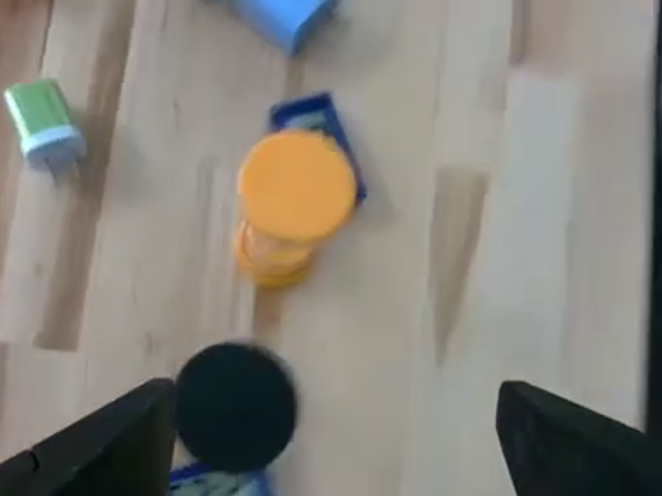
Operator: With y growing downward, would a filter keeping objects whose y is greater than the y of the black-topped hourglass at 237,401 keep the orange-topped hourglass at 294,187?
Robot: No
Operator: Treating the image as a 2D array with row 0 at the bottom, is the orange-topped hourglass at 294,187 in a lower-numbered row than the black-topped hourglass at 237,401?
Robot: No
